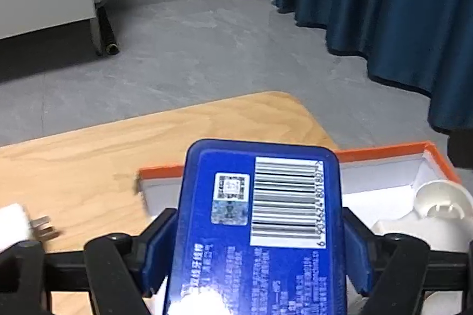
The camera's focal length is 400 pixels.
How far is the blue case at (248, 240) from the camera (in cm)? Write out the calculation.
Physical size ≈ 5.4 cm
Opposite edges: (175, 240), (344, 242)
Size in pixels = √((344 - 175)² + (242 - 240)²) = 169 px
Depth = focal length × physical size / size in pixels = 400 × 5.4 / 169 = 12.8 cm
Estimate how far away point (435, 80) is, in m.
1.040
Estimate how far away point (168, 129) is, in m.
0.376
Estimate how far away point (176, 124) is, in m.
0.382
